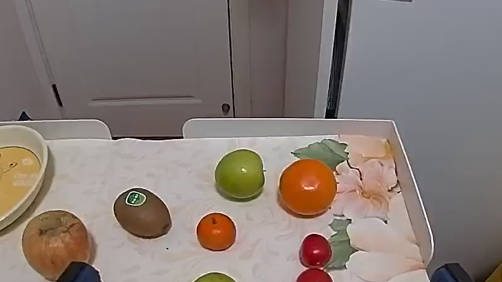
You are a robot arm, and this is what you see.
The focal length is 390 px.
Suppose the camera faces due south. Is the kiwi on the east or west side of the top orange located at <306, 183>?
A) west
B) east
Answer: B) east
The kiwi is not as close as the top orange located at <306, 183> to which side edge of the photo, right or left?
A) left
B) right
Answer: B) right
